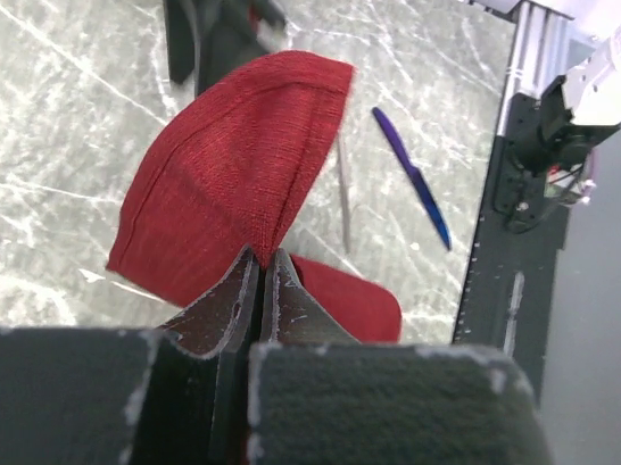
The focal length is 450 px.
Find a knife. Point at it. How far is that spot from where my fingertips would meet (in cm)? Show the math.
Where the fingertips would meet: pixel (268, 258), depth ≈ 14.9 cm
Knife: pixel (392, 136), depth ≈ 60.5 cm
Forward = object depth - fingertip depth = 60.5 - 14.9 = 45.6 cm
Right of the fingertips ≈ 15.1 cm
Down from the fingertips ≈ -11.0 cm
Total distance = √(forward² + right² + down²) = √(45.6² + 15.1² + (-11.0)²) = 49.3 cm
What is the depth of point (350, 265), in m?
0.541
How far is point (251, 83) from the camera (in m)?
0.138
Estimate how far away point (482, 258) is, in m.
0.573
